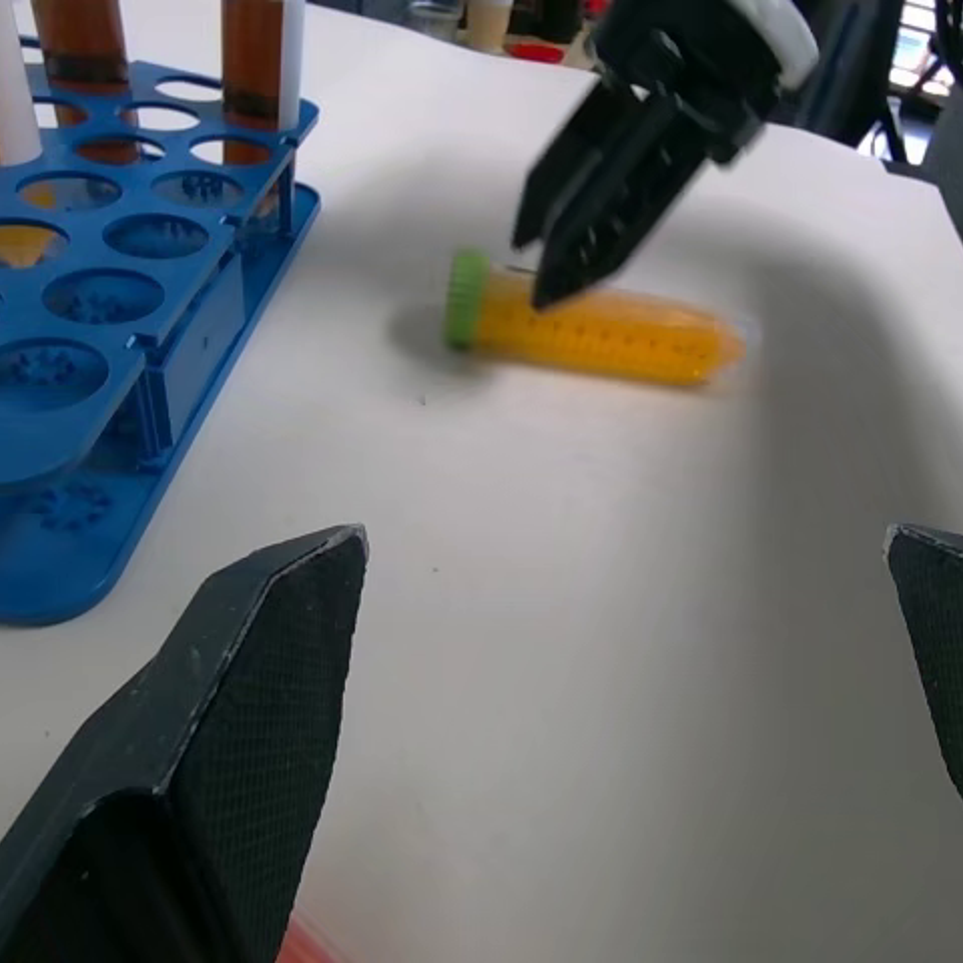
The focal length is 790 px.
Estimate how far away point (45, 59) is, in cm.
28.3
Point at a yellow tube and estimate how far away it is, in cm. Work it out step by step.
Location: (602, 334)
Opposite edges: (446, 295), (729, 366)
Apparent size = √((729 - 446)² + (366 - 295)²) = 292 px
True size ≈ 10.5 cm
Distance = focal length · true size / apparent size = 790 · 10.5 / 292 = 28.4 cm
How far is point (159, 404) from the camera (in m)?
0.205
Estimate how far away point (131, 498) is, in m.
0.204
